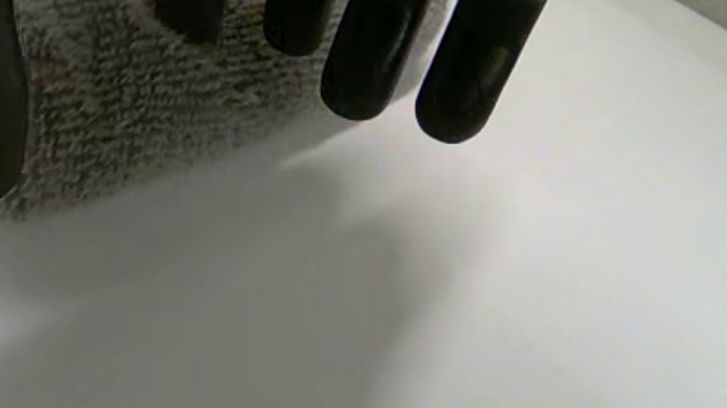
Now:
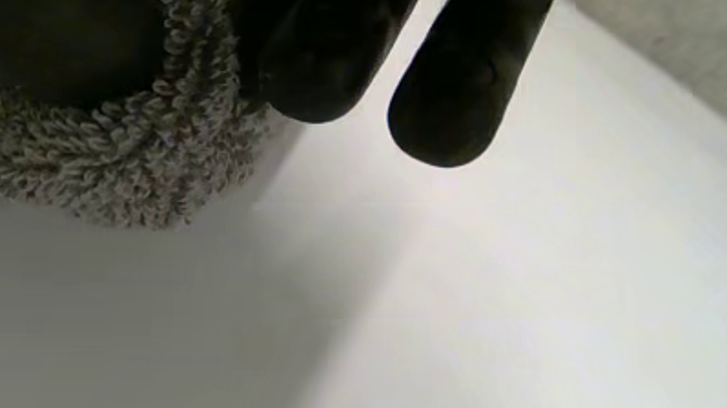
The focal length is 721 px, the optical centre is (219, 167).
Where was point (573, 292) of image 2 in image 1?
out of view
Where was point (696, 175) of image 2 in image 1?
out of view
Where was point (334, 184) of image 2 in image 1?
[552, 280]
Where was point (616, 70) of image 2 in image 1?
out of view
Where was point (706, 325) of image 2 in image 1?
out of view
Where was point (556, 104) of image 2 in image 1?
out of view
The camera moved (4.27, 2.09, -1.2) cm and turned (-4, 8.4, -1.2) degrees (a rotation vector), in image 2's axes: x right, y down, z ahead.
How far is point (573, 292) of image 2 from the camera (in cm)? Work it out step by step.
In image 1: out of view, so can't triangulate
Estimated depth ~ 36.5 cm
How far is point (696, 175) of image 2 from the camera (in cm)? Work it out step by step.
In image 1: out of view, so can't triangulate
Estimated depth ~ 49.1 cm
